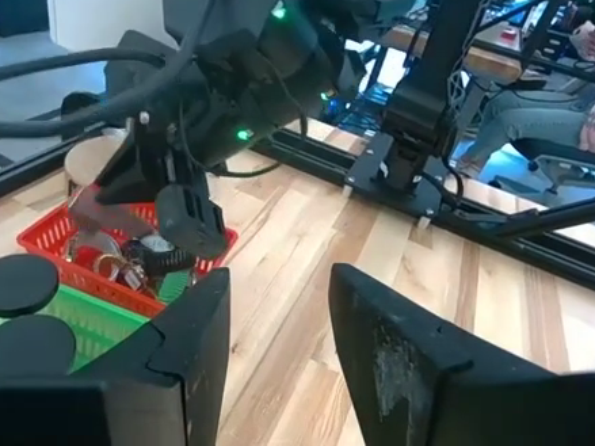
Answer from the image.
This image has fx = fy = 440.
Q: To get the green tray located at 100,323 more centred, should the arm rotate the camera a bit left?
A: Yes.
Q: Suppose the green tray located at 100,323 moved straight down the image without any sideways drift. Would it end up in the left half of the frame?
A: Yes.
